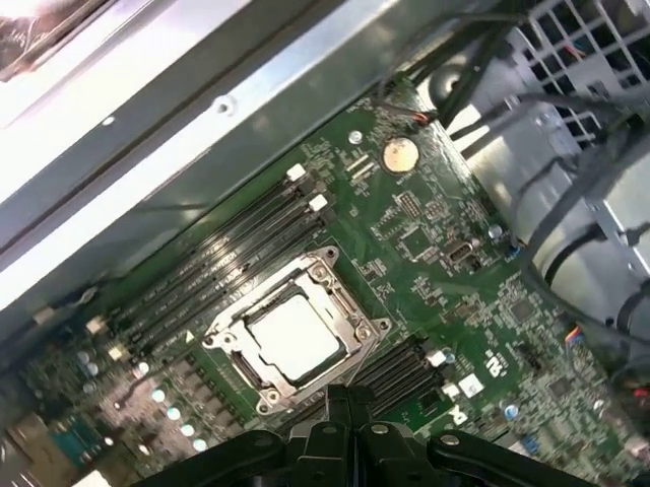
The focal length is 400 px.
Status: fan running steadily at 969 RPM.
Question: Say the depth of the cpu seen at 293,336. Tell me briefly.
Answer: I'd say 0.246 meters.

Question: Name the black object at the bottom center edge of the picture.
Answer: A robot gripper

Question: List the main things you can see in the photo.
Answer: I can see a green circuit board with a processor in its socket, memory slots, a coin battery, cables, a metal case and a black gripper.

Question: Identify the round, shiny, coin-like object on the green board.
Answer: It is a coin cell battery.

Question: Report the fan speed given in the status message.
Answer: The fan speed is 969 RPM.

